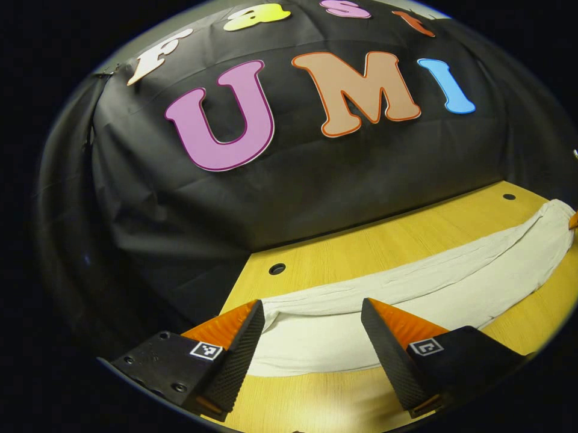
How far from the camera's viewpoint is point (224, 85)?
1.220 ft

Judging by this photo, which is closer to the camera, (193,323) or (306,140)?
(306,140)

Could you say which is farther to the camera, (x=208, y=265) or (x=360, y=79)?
(x=208, y=265)

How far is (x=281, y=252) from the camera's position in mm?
638

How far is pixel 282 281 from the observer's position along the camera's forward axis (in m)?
0.494

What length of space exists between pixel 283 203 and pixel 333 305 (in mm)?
324

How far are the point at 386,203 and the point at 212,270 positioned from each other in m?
0.647

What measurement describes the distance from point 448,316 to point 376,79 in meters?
0.622

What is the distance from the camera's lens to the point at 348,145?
44.6cm

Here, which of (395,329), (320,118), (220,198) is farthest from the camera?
(220,198)

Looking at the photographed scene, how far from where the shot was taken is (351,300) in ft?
1.062

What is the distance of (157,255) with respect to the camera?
1.970ft

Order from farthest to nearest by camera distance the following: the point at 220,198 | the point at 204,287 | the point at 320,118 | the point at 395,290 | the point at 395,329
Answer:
the point at 204,287
the point at 220,198
the point at 320,118
the point at 395,290
the point at 395,329

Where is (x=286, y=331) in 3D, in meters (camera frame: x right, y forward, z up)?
(-0.011, 0.305, -0.245)

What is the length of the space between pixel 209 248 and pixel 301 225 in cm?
32.6

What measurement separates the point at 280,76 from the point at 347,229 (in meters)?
0.559

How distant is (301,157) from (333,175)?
3.99 inches

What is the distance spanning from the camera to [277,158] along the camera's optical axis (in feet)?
1.523

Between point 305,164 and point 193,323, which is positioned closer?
point 305,164

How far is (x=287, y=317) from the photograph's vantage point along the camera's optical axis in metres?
0.344

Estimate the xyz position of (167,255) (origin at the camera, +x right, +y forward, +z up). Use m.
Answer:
(-0.463, 0.605, -0.162)

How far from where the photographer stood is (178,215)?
55.1 cm

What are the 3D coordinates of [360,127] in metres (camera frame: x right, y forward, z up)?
(0.175, 0.419, 0.260)
